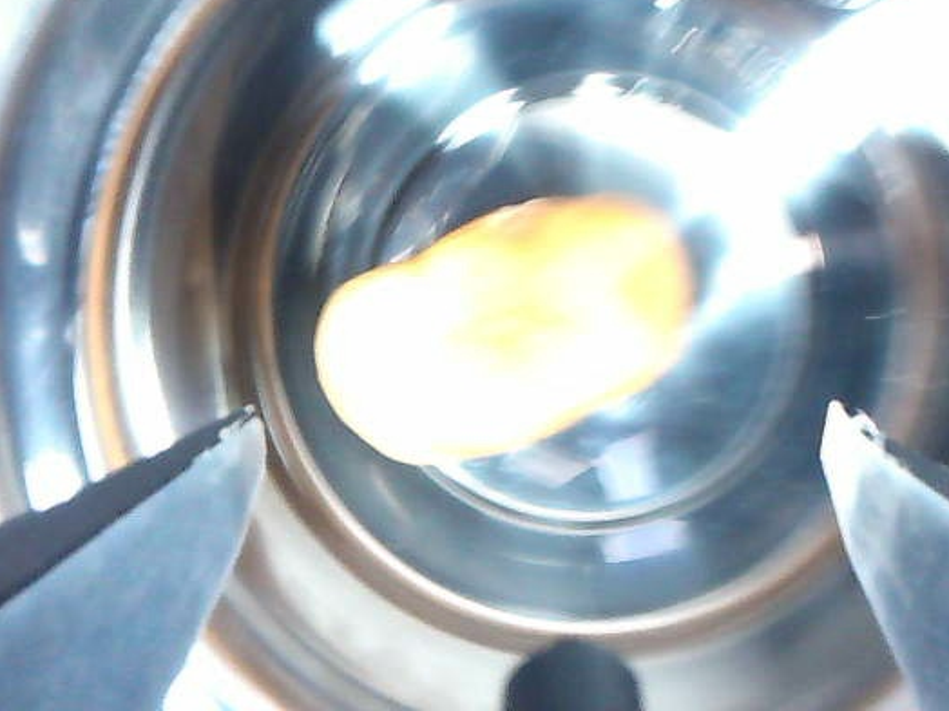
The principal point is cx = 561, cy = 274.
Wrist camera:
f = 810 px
Estimate the position of the potato with respect to the gripper's fingertips: three numbers x, y, z in millimetres, camera axes x forward, y left, z up. [51, 22, 9]
